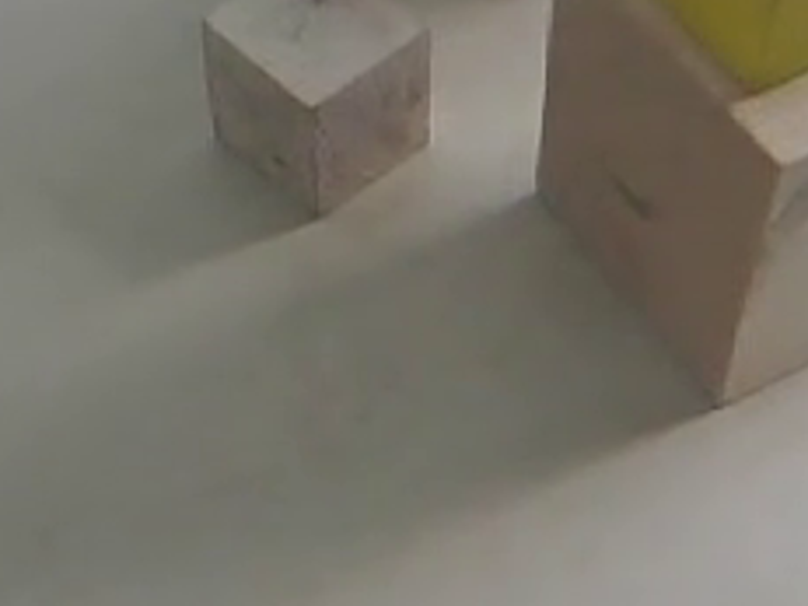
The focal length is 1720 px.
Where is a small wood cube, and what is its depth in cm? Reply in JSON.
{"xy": [316, 68], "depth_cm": 40.3}
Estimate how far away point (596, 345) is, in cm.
40.9
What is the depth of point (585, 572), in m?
0.374
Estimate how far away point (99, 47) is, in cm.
46.1
